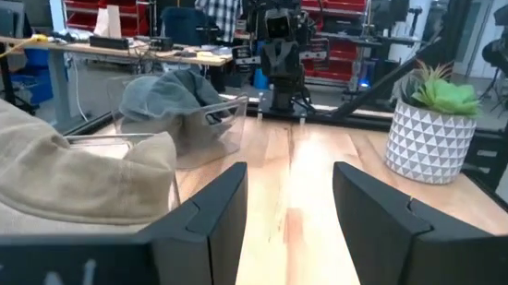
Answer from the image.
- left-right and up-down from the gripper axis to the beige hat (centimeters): left: 15.8, down: 5.3
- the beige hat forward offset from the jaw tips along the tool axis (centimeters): 7.7
